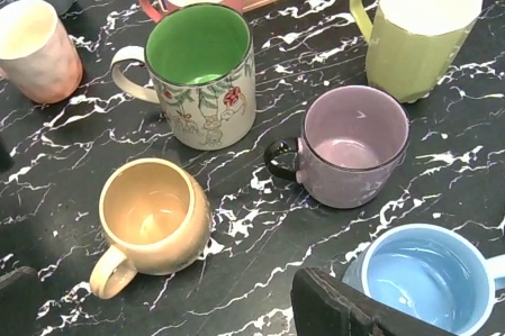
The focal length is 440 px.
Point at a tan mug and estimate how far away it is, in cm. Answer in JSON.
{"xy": [29, 46], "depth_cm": 51.6}
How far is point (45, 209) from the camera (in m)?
0.499
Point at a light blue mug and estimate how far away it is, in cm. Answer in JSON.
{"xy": [420, 269], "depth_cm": 39.7}
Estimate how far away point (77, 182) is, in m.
0.506
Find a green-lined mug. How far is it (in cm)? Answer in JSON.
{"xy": [197, 55], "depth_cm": 47.6}
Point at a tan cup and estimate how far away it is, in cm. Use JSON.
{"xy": [155, 216], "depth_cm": 44.6}
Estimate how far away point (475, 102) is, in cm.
45.9
